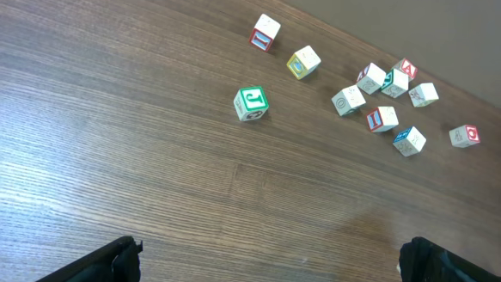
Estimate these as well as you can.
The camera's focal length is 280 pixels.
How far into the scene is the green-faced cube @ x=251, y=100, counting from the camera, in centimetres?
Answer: around 32.9 cm
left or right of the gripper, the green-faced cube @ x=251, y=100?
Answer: left
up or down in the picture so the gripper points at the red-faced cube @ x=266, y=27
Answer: up
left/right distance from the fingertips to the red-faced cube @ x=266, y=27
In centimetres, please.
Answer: left: 1.2 cm
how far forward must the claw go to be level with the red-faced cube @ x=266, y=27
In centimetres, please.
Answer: around 33.7 cm
